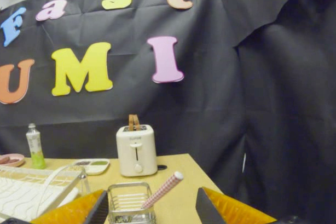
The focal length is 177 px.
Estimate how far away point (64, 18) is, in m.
0.773
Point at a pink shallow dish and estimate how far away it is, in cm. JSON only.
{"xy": [7, 160], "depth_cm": 64.1}
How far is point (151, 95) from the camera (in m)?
0.876
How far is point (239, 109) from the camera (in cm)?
88.4
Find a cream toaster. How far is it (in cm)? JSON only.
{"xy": [136, 150], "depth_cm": 54.0}
